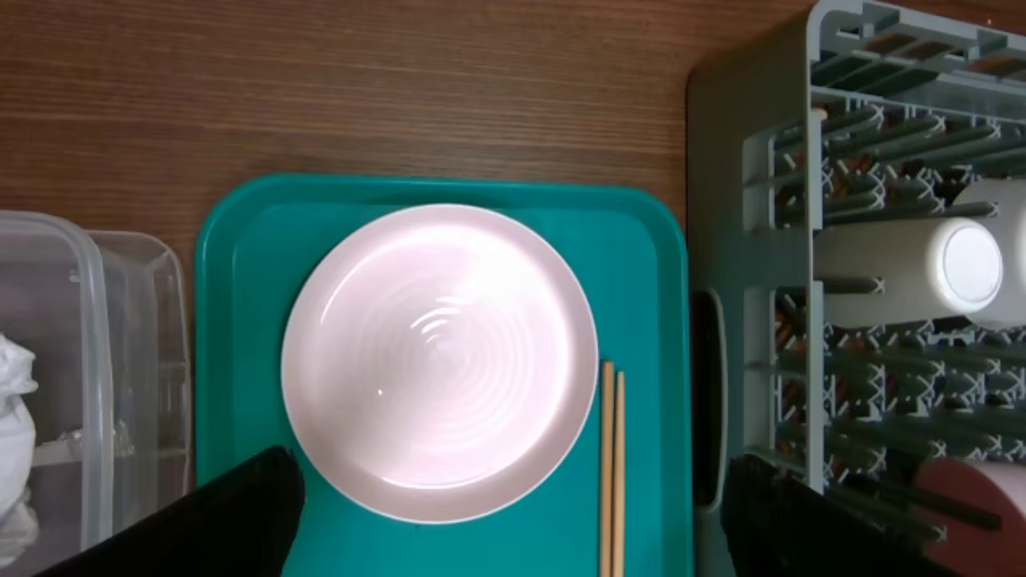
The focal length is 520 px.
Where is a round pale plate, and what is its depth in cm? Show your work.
Location: (440, 353)
Edge pixels: (440, 205), (440, 521)
Size in pixels = 521 - 205 = 316 px
Real size ≈ 18.4 cm
Distance from the camera = focal length · real size / size in pixels = 520 · 18.4 / 316 = 30.3 cm
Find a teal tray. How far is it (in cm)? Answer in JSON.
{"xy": [290, 215], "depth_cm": 29.9}
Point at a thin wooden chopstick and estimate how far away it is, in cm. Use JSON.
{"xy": [606, 366], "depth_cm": 35.0}
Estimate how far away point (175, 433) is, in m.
0.27
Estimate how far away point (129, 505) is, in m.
0.27
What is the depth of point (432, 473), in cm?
31.3
